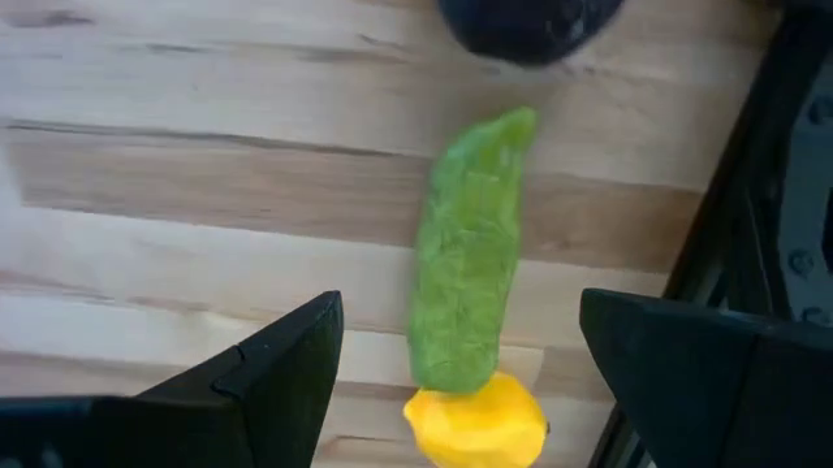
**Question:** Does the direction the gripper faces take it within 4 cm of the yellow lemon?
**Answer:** No

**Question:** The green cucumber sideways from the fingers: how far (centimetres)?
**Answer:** Right 0.6 cm

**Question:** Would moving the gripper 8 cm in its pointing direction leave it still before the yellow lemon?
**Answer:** No

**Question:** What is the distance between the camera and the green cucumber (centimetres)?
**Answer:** 15.6 cm

